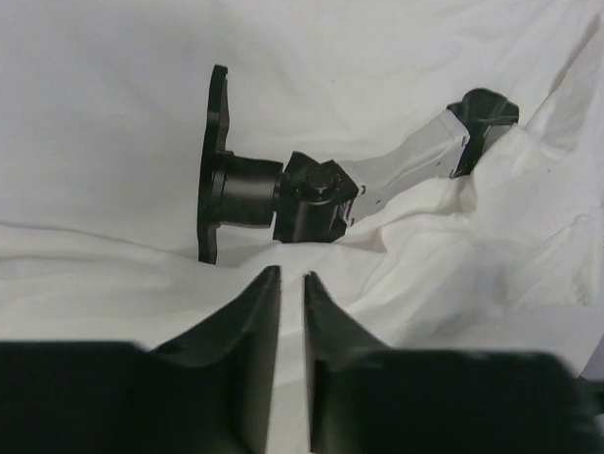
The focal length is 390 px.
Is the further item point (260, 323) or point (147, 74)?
point (147, 74)

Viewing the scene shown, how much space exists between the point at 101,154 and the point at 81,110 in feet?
0.063

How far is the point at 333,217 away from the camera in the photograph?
9.50 inches

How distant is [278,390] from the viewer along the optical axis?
0.285m

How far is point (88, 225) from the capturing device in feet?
0.575

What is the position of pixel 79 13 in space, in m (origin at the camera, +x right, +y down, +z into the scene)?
(-0.083, -0.080, 0.144)

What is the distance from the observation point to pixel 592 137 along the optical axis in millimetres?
346

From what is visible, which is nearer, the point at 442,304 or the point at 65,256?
the point at 65,256

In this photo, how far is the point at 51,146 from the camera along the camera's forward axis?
0.157m

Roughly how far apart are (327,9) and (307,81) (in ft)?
0.114

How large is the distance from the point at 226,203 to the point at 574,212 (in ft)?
1.184

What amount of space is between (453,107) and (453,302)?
0.176 m

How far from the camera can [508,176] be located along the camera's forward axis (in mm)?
293

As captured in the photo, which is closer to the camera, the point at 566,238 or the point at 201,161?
the point at 201,161

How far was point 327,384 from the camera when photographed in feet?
0.144

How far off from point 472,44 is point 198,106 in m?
0.175

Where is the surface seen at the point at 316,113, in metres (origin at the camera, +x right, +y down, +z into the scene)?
(0.008, -0.061, 0.206)

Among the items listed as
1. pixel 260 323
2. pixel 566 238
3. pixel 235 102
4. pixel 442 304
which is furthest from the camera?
pixel 566 238

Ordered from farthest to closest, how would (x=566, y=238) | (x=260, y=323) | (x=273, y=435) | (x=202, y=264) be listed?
1. (x=566, y=238)
2. (x=273, y=435)
3. (x=202, y=264)
4. (x=260, y=323)

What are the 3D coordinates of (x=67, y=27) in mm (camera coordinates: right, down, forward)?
(-88, -75, 144)

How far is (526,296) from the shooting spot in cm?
39.7

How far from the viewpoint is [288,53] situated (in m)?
0.187

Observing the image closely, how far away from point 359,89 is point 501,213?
7.19 inches
